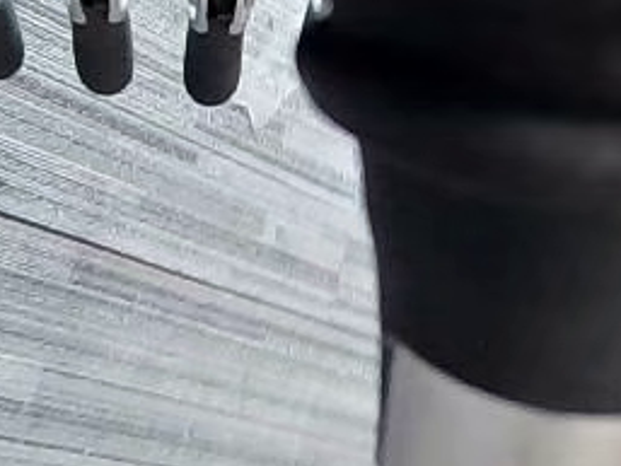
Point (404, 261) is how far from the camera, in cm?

6.9cm

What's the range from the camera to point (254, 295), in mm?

740mm

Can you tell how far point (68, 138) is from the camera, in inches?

24.2in

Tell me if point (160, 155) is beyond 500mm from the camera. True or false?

true

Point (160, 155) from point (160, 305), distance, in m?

0.141m

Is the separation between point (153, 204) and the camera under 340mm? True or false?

false

